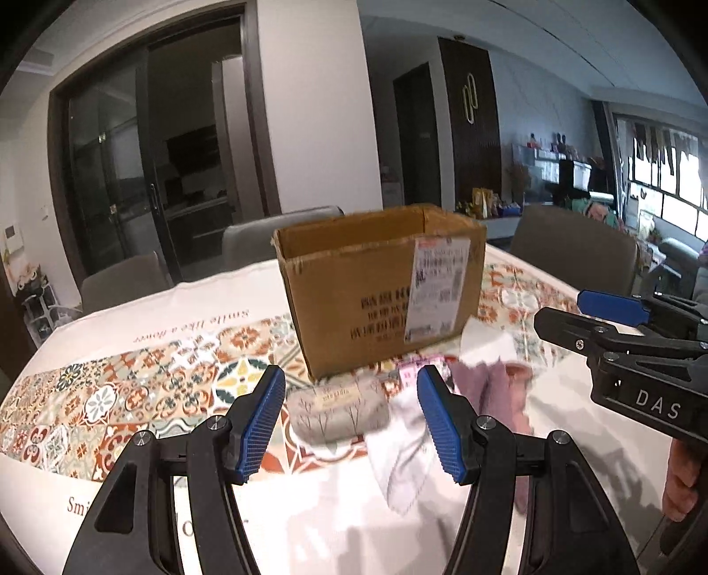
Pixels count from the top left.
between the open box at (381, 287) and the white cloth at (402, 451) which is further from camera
open box
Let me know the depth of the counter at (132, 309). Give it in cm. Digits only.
56.1
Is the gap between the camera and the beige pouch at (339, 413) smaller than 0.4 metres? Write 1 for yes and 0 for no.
1
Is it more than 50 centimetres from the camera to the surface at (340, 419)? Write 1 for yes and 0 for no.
0
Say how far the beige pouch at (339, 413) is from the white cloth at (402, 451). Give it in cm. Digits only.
6.8
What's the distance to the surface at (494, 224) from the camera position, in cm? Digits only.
220.6
